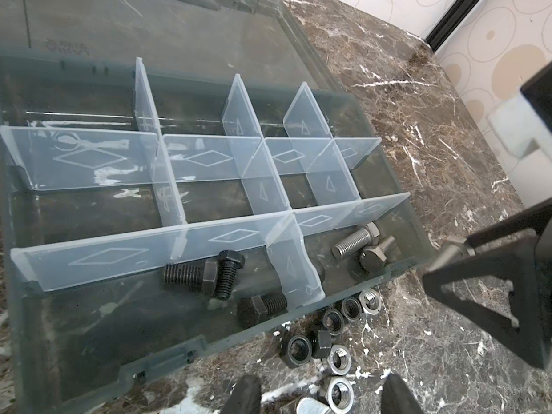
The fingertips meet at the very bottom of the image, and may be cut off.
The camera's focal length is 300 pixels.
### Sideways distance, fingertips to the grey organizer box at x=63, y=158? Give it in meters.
left: 0.15

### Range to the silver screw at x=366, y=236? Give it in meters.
0.29

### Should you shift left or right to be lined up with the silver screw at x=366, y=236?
right

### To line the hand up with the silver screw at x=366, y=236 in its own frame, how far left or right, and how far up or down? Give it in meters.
right: 0.05 / down: 0.05

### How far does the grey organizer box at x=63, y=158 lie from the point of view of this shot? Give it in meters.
0.18

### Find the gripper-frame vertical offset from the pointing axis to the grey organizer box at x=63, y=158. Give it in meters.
up: 0.04

